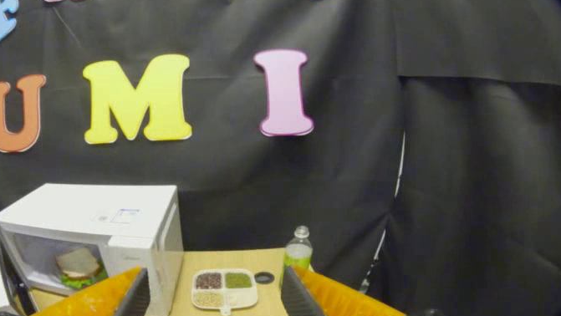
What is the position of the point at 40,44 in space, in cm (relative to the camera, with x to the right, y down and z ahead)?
(-76.1, -46.7, 54.5)

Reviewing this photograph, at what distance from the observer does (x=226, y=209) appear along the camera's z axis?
2.775ft

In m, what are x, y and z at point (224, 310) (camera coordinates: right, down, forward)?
(-0.098, 0.372, 0.480)

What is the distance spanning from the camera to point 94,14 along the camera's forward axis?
1.972ft

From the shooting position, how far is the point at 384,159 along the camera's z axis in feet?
3.070

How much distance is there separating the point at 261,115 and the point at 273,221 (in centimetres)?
39.9

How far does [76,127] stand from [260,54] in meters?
0.652

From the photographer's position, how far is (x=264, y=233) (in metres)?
0.894

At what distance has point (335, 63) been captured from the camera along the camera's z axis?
2.755 feet

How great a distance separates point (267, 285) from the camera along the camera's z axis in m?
0.600

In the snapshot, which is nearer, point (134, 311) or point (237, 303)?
point (134, 311)

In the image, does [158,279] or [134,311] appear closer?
[134,311]

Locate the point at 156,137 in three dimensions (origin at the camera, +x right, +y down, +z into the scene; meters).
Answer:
(-0.375, -0.075, 0.755)

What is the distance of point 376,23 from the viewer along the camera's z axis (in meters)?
0.848

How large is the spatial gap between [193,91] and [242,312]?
0.702 m

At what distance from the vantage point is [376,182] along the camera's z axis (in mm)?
950

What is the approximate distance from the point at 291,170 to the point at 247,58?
16.96 inches

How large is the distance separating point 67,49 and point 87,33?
93 mm

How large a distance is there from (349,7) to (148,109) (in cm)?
82.3

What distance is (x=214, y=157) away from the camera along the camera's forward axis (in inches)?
31.71

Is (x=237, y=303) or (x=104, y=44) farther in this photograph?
(x=104, y=44)

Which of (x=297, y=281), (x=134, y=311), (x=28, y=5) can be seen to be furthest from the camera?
(x=28, y=5)

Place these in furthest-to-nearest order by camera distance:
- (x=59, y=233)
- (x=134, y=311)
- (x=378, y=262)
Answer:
(x=378, y=262) → (x=59, y=233) → (x=134, y=311)
